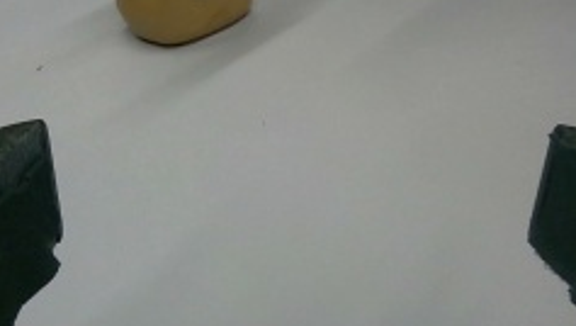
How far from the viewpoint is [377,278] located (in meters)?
0.180

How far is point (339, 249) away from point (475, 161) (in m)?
0.076

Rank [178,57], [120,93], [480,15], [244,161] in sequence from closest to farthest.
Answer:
[244,161]
[120,93]
[178,57]
[480,15]

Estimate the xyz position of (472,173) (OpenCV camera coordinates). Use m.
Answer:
(0.075, 0.005, 0.219)

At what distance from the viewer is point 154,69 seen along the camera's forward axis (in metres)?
0.293

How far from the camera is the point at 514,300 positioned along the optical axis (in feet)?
0.564

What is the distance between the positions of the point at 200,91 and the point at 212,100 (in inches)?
0.46

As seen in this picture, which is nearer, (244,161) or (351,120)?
(244,161)

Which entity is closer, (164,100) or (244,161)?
(244,161)

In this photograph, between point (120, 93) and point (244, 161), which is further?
point (120, 93)

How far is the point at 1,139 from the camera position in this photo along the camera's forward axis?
0.276 ft

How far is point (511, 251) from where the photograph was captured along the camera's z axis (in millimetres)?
187

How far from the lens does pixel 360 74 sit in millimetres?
280

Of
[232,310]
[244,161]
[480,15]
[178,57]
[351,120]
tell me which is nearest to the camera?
[232,310]

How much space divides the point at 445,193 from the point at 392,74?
9.0 centimetres

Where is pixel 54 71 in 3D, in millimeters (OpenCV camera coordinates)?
(-134, -52, 296)

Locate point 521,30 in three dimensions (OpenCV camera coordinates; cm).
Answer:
(13.4, -7.6, 31.1)

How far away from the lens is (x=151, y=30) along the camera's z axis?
0.304 m

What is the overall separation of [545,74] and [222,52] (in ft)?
0.565

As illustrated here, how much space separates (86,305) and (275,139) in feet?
0.356

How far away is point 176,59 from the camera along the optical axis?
30.0 cm

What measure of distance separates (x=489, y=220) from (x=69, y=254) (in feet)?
0.512

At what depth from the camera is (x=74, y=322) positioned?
169 millimetres
